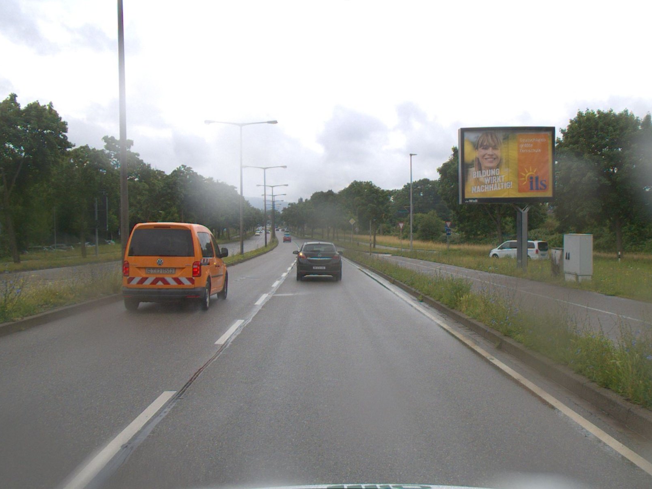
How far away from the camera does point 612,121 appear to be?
173 feet

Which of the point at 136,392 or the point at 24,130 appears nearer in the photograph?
the point at 136,392

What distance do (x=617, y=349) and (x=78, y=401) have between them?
5337 millimetres

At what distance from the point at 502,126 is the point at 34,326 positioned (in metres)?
19.1

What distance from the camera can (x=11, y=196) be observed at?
146ft

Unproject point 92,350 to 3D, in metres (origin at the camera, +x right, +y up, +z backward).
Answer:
(-3.14, -1.35, -8.94)

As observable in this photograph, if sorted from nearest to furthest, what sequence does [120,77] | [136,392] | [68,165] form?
1. [136,392]
2. [120,77]
3. [68,165]

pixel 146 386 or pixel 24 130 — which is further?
pixel 24 130

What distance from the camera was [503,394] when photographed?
646 centimetres

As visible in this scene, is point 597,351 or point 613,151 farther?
point 613,151

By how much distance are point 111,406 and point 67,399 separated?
484mm

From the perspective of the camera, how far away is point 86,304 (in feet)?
45.9

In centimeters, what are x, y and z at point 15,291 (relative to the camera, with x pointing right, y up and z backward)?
(-552, -79, -1187)

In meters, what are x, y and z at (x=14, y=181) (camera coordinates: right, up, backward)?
(-19.29, 3.75, -41.37)

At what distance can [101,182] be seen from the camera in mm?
52382

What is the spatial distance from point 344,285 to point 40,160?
27327mm

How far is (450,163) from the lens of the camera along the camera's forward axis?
61799 mm

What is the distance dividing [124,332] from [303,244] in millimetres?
13436

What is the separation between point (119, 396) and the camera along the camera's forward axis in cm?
638

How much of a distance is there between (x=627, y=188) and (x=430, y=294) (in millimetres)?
40032

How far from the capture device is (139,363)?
314 inches

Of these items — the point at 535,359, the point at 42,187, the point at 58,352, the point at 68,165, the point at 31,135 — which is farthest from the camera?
the point at 68,165

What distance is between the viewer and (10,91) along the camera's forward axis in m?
40.4
